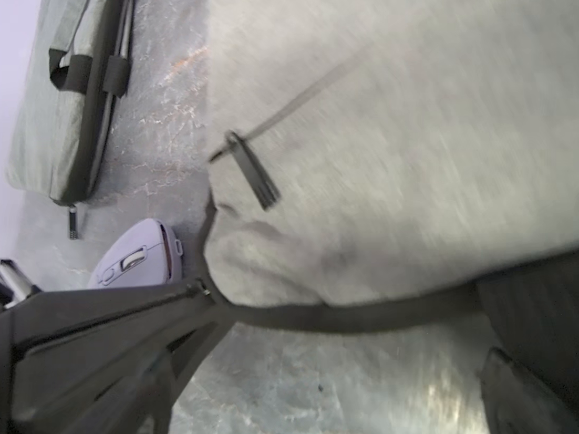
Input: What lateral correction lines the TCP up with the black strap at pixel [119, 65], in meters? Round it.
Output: Roughly 0.21 m left.
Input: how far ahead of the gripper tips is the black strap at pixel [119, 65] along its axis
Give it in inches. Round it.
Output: 12 in more.
